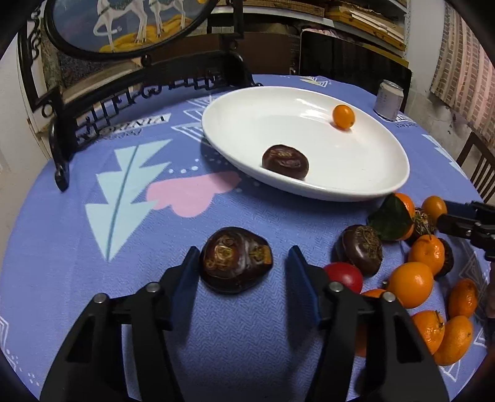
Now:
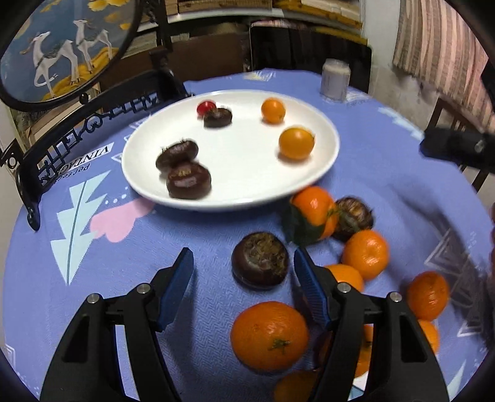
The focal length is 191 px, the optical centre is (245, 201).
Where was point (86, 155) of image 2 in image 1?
[135, 121]
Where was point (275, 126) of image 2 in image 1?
[344, 131]
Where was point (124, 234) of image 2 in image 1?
[199, 210]
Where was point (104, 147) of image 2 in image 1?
[159, 116]
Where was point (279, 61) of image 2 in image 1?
[319, 70]
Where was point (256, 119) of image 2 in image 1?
[325, 120]
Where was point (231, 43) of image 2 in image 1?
[281, 44]
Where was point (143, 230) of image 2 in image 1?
[226, 209]
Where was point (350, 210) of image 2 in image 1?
[419, 218]
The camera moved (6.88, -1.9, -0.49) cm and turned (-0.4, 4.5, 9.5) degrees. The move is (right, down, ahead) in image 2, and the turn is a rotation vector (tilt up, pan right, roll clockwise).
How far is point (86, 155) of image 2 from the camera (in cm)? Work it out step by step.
Same point in image 1: (135, 121)
Lens distortion: too large to triangulate
Estimated depth ≈ 25.9 cm
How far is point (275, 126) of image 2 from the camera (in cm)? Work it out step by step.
Same point in image 1: (344, 131)
Lens distortion: too large to triangulate
Estimated depth ≈ 25.4 cm
